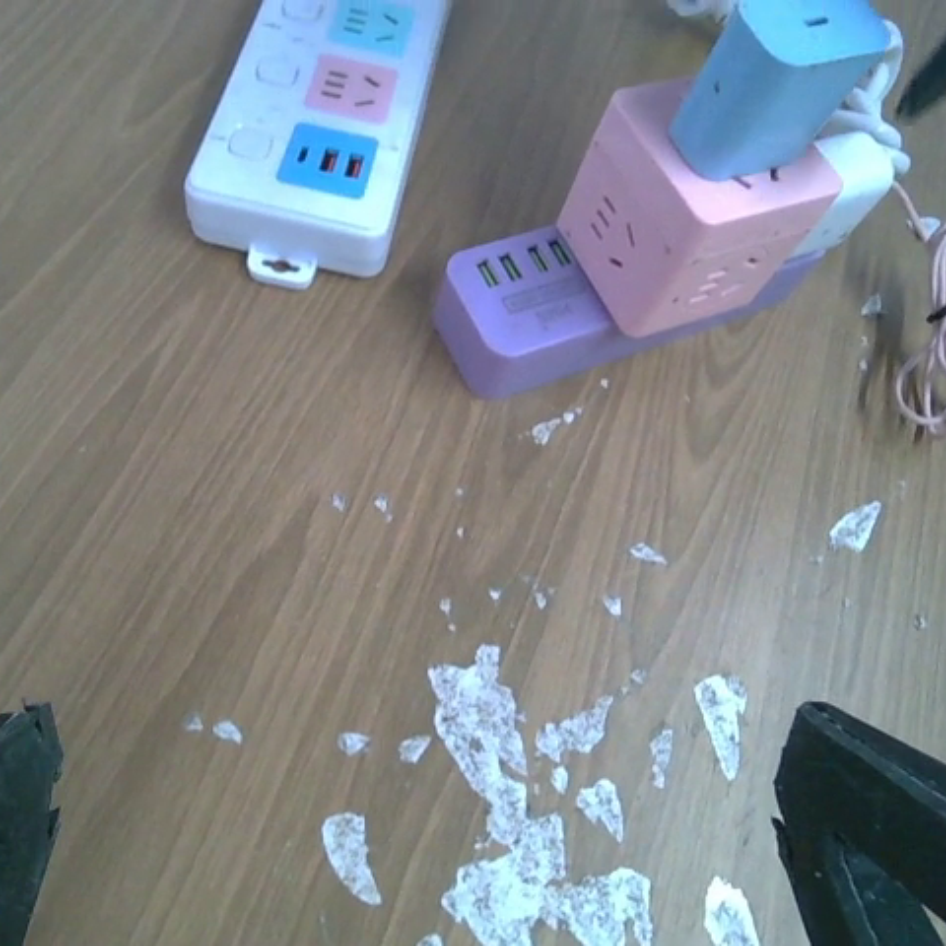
- Supposing the image were spun a quarter turn four times, would the white power strip lie to the left or right of the plug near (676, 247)?
= left
- Which half of the frame is the better place to drop a tool that must not touch the white power strip, right or left?
= right
- Should a hand pushing the plug toward the gripper rest on its left side, camera's view?
= no
